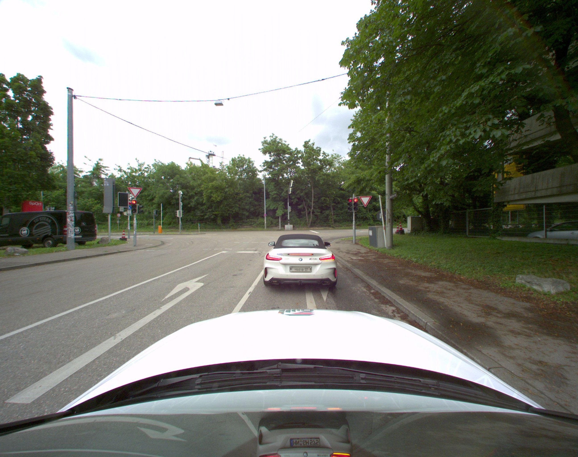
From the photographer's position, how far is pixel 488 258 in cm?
691

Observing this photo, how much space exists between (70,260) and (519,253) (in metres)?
17.9

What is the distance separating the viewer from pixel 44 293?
505 cm

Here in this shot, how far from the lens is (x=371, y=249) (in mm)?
12221

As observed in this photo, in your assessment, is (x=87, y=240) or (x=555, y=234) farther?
(x=87, y=240)

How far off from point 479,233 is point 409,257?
12.4 metres

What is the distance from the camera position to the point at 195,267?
8029mm

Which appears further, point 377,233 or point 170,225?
point 170,225

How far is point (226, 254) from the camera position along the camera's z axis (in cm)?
1139

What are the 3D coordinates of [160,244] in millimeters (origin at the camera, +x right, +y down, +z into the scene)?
(-10915, 1363, 17854)

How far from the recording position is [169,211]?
4203cm

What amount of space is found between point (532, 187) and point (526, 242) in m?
2.78

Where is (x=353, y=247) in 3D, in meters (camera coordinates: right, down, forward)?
(3.69, 1.23, 13.22)

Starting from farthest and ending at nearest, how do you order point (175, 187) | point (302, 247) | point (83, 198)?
1. point (83, 198)
2. point (175, 187)
3. point (302, 247)

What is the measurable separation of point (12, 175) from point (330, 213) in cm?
3695

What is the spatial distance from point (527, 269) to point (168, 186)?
44222 millimetres

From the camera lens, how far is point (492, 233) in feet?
43.4

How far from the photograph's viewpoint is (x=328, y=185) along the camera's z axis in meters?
38.5

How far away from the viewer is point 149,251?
43.9 feet

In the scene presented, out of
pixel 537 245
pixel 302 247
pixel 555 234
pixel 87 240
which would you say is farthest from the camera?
pixel 87 240

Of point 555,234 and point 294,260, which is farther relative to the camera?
point 555,234

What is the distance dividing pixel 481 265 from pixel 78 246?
19849mm

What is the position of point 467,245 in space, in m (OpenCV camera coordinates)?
(7.99, 0.83, 9.94)
